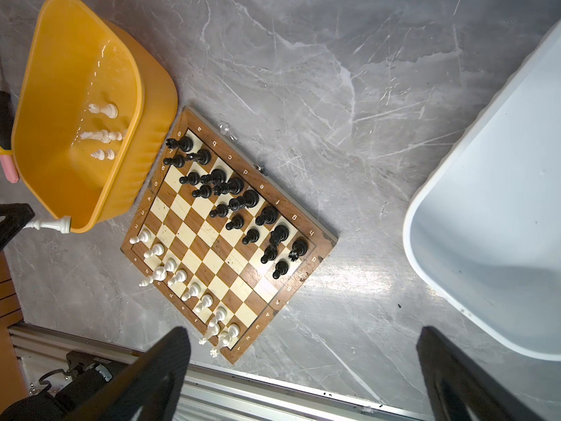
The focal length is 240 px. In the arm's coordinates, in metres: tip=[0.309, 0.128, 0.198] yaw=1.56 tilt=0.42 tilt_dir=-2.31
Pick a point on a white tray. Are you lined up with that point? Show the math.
White tray: pixel (521, 182)
Going straight down, the gripper lands at: (351, 219)
Error right in the image ≈ 0.151 m
Error up in the image ≈ 0.044 m
Image right, in the arm's axes = (cos(yaw), sin(yaw)) = (cos(1.56), sin(1.56)) = (0.011, 1.000)
Image up, in the arm's axes = (-sin(yaw), cos(yaw)) = (-1.000, 0.011)
Move = error right × image right + error up × image up = 0.151 × (0.011, 1.000) + 0.044 × (-1.000, 0.011) = (-0.042, 0.151) m
Target = tip + move = (0.309, 0.128) + (-0.042, 0.151) = (0.267, 0.279) m
Distance to move = √((-0.042)² + 0.151²) = 0.157 m
Lined up (within 0.02 m)? 0.157 ≥ 0.02, so no
